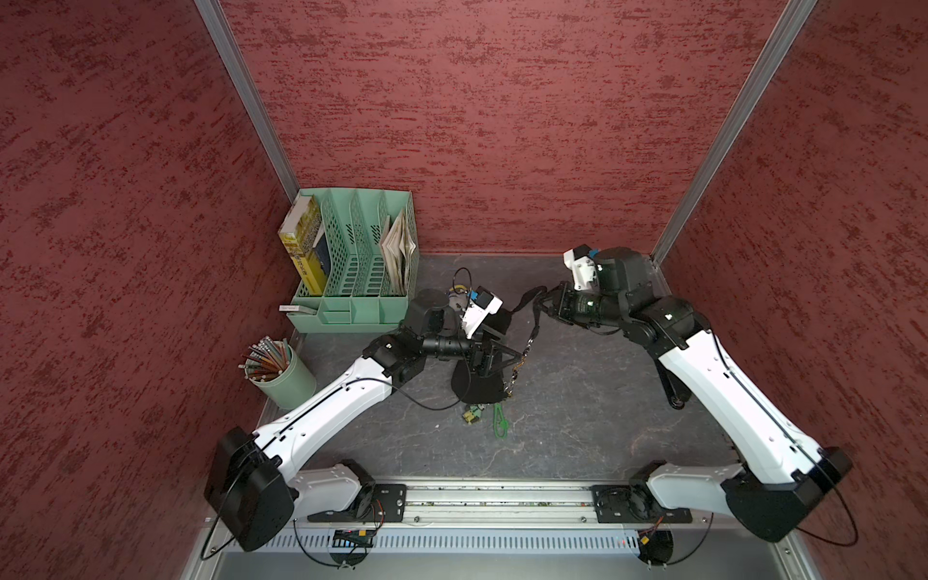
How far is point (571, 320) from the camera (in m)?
0.613
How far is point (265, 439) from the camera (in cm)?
42.4
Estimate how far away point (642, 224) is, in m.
1.172
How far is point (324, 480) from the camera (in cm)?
56.1
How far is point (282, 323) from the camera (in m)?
1.018
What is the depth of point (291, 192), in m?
1.028
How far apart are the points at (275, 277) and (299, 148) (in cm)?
36.5
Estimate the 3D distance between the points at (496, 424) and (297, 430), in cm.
53.1
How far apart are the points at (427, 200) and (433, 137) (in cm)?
20.4
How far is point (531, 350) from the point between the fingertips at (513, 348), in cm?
5.9
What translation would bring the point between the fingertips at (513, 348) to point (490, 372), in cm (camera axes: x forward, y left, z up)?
-6.5, 4.8, -3.3
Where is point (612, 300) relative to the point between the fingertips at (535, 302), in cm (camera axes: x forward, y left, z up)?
-14.6, -9.7, 0.9
